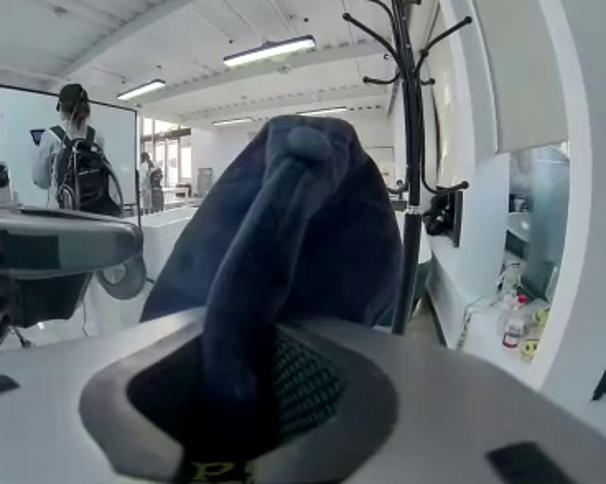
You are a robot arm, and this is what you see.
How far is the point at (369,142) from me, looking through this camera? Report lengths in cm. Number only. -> 496.6
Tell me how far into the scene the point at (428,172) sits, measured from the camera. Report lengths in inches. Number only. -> 115.4
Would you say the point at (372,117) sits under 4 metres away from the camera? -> No
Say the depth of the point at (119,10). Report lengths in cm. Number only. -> 144.9
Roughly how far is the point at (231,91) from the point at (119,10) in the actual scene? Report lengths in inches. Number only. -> 111.4
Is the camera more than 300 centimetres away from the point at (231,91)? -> Yes
